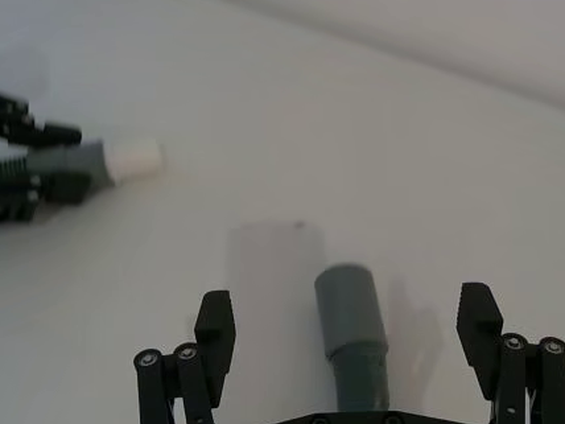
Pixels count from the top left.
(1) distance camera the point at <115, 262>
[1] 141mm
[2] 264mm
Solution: [2]
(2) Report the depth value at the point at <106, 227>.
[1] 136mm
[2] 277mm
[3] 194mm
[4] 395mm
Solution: [2]
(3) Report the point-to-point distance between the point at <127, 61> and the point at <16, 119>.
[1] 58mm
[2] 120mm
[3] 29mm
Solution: [2]
